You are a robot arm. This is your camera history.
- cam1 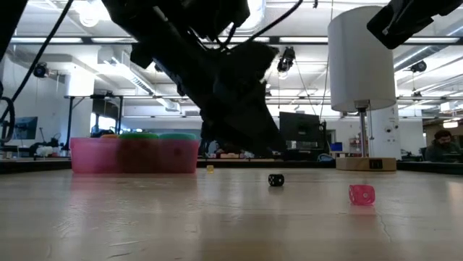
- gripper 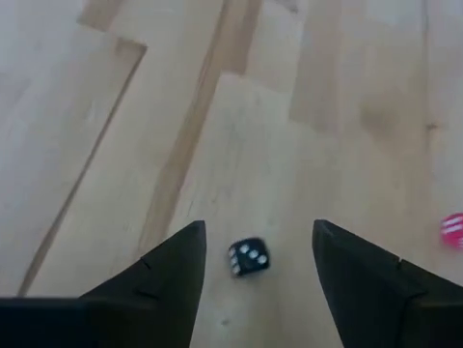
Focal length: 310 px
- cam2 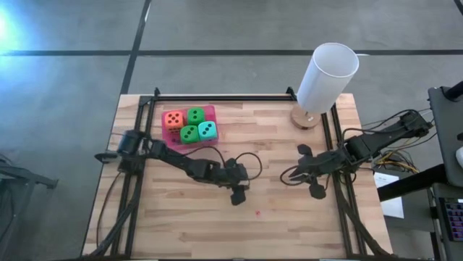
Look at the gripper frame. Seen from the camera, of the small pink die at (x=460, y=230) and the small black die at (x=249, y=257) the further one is the small pink die.
